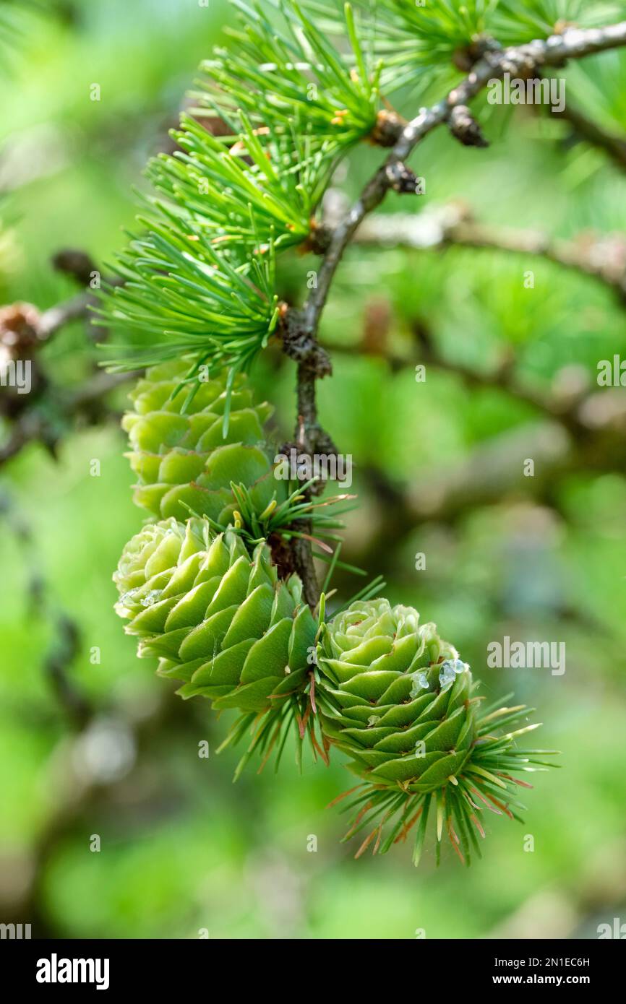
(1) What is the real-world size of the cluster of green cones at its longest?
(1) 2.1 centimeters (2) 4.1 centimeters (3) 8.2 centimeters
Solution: 3
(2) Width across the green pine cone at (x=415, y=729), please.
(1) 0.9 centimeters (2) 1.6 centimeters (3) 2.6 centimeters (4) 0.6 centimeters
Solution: 3
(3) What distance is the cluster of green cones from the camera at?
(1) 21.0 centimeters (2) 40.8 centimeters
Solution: 1
